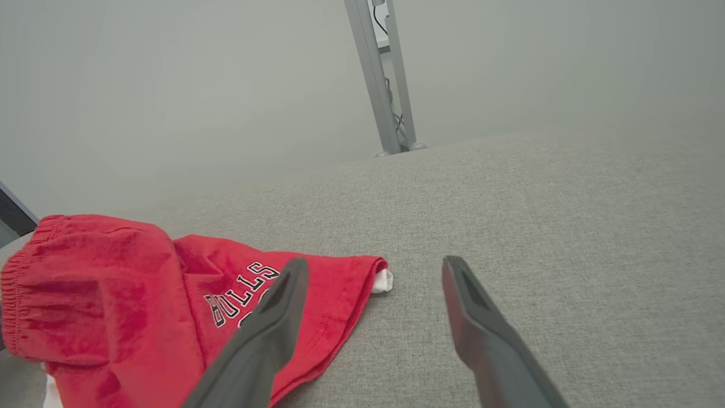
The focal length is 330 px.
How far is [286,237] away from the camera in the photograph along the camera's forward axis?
0.287 metres

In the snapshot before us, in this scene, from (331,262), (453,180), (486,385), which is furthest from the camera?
(453,180)

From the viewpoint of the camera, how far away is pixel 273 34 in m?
0.569

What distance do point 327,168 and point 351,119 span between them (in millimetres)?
275

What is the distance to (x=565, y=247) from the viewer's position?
203 mm

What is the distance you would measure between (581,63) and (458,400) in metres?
0.602

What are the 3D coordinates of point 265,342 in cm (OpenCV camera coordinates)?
(-2.2, 3.1, 7.4)

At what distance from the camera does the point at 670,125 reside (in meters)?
0.298

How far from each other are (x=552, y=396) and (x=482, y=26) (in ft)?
1.946

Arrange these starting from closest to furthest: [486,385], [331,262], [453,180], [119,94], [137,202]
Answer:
[486,385] → [331,262] → [453,180] → [119,94] → [137,202]

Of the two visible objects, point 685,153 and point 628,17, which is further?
point 628,17

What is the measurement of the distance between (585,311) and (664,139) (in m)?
0.221

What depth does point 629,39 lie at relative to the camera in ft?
1.673

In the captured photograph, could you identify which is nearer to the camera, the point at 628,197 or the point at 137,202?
the point at 628,197

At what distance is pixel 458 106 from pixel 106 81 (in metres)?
0.671

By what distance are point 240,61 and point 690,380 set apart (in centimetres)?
67.5

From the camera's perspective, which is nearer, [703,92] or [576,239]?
[576,239]

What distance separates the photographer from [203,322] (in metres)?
0.199

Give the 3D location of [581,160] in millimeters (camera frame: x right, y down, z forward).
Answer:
(188, -37, 281)

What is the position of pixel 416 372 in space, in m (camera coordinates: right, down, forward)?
(0.027, 0.084, 0.163)

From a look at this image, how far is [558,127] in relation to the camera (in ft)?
1.137

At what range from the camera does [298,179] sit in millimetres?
394

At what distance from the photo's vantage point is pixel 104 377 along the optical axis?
0.192 metres
